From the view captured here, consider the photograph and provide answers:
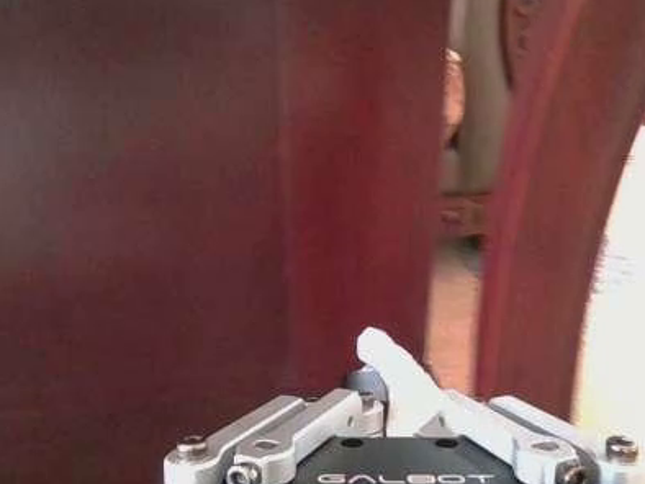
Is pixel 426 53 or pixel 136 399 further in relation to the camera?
pixel 136 399

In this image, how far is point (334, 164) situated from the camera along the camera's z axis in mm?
724

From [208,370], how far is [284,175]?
0.908 ft

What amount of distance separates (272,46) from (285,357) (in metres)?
0.387

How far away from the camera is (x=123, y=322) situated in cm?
78.3

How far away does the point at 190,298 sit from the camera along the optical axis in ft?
2.558

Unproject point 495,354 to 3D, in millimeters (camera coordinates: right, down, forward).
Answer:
(115, 74, 421)

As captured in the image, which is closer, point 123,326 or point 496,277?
point 496,277

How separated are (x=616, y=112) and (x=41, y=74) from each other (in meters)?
0.555

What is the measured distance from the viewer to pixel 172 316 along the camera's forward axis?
0.787m

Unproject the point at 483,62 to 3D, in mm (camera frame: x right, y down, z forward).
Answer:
(273, -303, 1066)

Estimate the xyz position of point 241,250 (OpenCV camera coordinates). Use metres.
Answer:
(-0.094, 0.010, 0.760)

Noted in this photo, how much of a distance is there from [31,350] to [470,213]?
2.571 ft

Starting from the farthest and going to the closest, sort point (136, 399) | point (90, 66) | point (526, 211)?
point (136, 399)
point (90, 66)
point (526, 211)

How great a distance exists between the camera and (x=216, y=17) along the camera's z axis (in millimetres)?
645

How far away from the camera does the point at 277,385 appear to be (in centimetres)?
84.2

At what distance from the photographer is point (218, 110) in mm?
686

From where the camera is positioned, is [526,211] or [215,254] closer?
[526,211]

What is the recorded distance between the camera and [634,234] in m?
1.377

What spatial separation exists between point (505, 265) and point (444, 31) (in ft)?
1.188

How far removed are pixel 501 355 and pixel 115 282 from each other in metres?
0.495

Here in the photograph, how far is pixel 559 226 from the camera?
0.376 meters

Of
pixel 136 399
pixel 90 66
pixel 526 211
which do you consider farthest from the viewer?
pixel 136 399
